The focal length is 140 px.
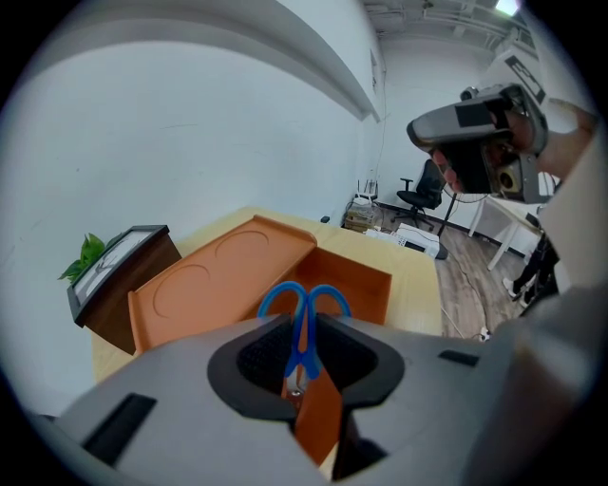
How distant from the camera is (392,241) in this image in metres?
1.182

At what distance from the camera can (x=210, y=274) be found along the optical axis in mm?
165

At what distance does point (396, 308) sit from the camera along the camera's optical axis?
194 mm

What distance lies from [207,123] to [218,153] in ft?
0.325

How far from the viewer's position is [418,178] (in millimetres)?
1853

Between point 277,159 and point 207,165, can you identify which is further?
point 277,159

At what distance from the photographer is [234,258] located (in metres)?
0.190

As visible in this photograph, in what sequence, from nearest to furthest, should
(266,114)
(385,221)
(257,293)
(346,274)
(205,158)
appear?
(257,293), (346,274), (205,158), (266,114), (385,221)

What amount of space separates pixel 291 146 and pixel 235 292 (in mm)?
722

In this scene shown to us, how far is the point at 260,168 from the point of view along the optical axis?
530 mm

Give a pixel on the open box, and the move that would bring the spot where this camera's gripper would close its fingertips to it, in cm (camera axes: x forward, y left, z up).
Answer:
(357, 280), offset (9.8, -7.3, -0.3)

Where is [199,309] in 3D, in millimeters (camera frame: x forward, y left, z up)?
(127, 115, -72)

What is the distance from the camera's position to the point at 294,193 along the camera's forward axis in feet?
2.537

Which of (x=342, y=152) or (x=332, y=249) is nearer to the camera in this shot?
(x=332, y=249)

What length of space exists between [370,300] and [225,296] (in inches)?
7.94

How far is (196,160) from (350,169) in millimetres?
1502

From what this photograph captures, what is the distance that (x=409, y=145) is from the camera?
168.9 cm

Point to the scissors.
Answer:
[302,308]

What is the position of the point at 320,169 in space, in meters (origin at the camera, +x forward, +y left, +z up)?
(0.931, -0.111, 0.522)
